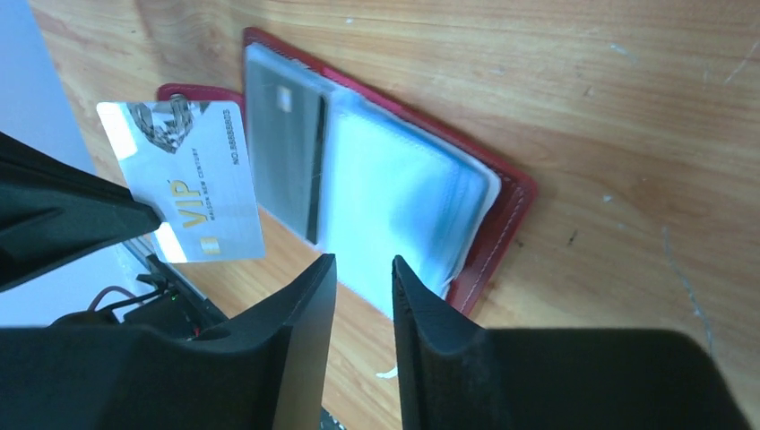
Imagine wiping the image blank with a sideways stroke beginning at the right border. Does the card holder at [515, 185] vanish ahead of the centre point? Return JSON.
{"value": "yes"}

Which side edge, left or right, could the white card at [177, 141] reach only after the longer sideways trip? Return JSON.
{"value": "right"}

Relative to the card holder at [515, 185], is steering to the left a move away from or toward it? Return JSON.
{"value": "away from"}

